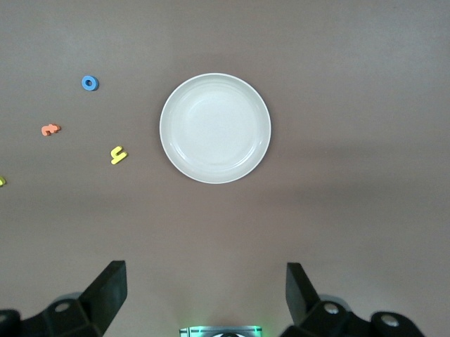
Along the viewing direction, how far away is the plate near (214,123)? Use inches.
19.7 in
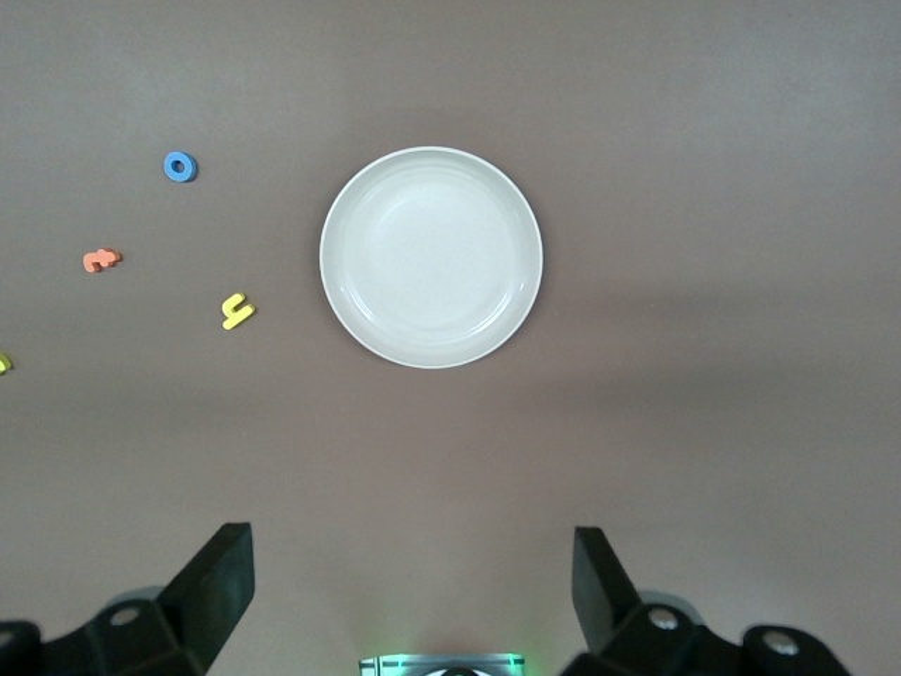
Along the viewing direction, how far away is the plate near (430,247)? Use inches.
19.7 in
